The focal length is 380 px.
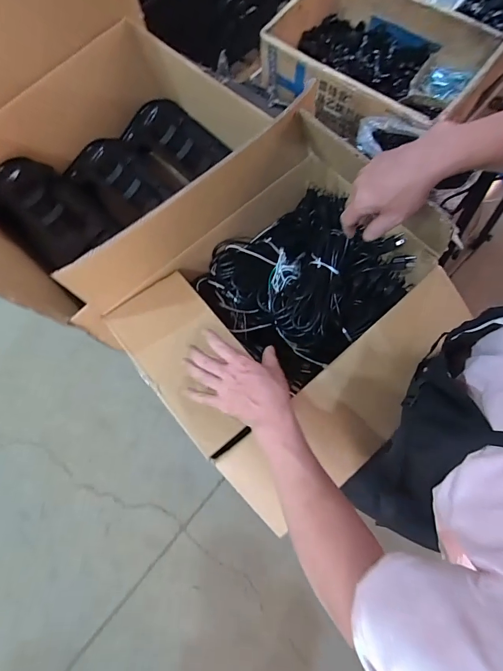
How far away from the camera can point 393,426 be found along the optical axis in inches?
24.80

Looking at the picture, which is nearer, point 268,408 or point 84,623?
point 268,408

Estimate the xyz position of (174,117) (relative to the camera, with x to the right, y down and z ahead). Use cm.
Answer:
(-20.3, -57.7, 99.8)

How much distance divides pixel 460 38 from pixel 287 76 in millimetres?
450

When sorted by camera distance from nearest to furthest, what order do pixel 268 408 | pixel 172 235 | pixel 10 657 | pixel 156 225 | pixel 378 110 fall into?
1. pixel 268 408
2. pixel 156 225
3. pixel 172 235
4. pixel 378 110
5. pixel 10 657

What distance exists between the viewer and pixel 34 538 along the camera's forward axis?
4.913 feet

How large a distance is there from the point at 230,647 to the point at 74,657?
1.831 ft

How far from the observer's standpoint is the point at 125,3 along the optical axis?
3.019ft

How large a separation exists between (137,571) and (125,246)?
54.36 inches

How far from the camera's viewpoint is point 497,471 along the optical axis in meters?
0.282

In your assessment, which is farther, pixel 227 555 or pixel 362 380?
pixel 227 555

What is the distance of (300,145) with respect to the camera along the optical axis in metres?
0.683

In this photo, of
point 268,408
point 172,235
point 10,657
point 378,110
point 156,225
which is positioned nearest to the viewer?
point 268,408

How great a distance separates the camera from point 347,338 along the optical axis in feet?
2.565

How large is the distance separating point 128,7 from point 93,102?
23.6cm

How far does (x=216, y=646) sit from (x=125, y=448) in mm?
774

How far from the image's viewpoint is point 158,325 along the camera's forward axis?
0.691 m

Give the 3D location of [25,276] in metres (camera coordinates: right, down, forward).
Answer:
(-0.442, -0.115, 0.736)

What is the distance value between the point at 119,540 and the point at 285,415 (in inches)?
53.00

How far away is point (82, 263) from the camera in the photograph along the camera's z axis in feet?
1.790

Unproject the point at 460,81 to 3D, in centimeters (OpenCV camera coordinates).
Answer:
(56.2, -68.3, 101.2)

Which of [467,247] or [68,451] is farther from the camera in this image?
[467,247]

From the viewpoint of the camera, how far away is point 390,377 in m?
0.635
